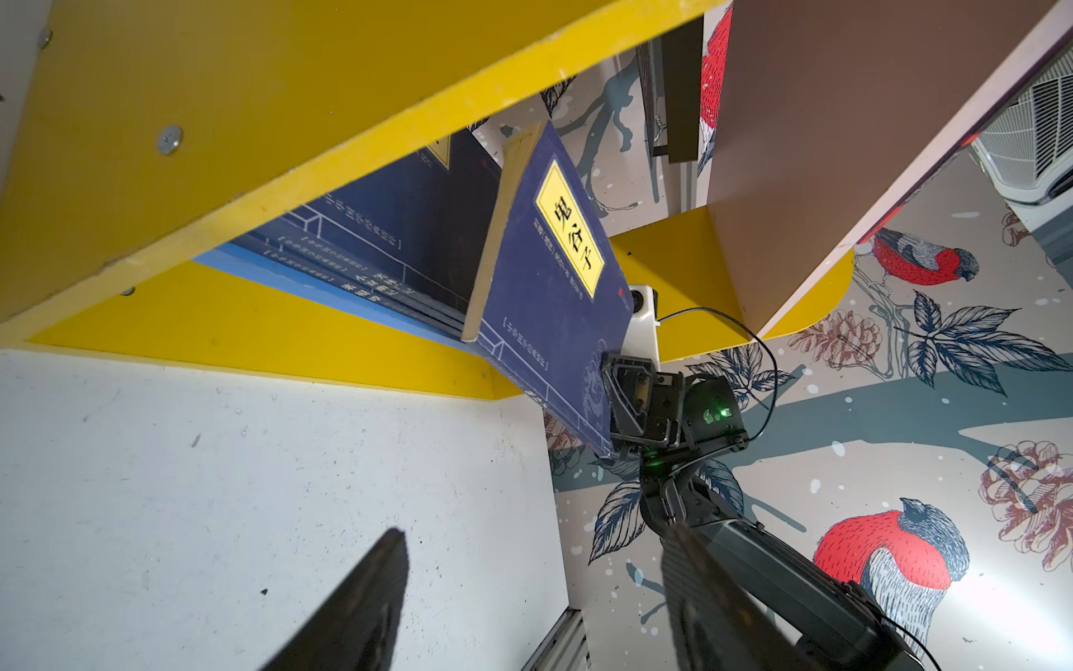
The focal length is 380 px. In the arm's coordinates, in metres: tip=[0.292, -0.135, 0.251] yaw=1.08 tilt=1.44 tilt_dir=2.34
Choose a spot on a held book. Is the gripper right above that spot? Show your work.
Held book: pixel (552, 278)
Spot straight below the gripper: (12, 625)
Gap right in the image ≈ 0.038 m
Gap up in the image ≈ 0.144 m
Image right, in the arm's axes = (cos(yaw), sin(yaw)) = (cos(1.08), sin(1.08)) = (0.471, 0.882)
Image up, in the arm's axes = (-sin(yaw), cos(yaw)) = (-0.882, 0.471)
Move = gap right × image right + gap up × image up = 0.038 × (0.471, 0.882) + 0.144 × (-0.882, 0.471) = (-0.109, 0.101) m
Goal = tip + move = (0.292, -0.135) + (-0.109, 0.101) = (0.183, -0.034) m
Length of the move = √((-0.109)² + 0.101²) = 0.149 m
Lined up (within 0.02 m)? 0.149 ≥ 0.02, so no
